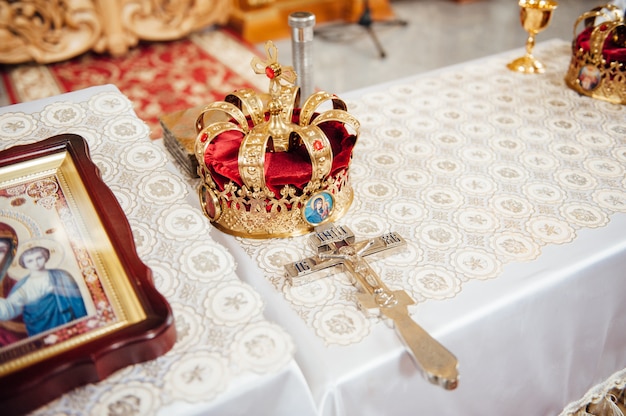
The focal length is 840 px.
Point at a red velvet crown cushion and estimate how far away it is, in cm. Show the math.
Position in the image: (278, 161)
Opposite edges: (208, 165), (350, 151)
Size in the image = √((350 − 208)² + (165 − 151)²) = 143 px
True size ≈ 19.0 cm
Depth = focal length × true size / size in the image = 840 × 19.0 / 143 = 111.6 cm
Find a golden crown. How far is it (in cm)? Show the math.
Position in the image: (275, 157)
Opposite edges: (251, 237), (295, 73)
Size in the image = √((295 − 251)² + (237 − 73)²) = 170 px
True size ≈ 22.4 cm
Depth = focal length × true size / size in the image = 840 × 22.4 / 170 = 110.7 cm
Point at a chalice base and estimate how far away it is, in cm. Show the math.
Position in the image: (526, 65)
Opposite edges: (507, 64), (543, 67)
Size in the image = √((543 − 507)² + (67 − 64)²) = 36 px
True size ≈ 6.8 cm
Depth = focal length × true size / size in the image = 840 × 6.8 / 36 = 158.7 cm
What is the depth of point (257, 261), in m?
1.080
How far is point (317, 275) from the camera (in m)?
1.054
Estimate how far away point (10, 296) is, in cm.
91.5
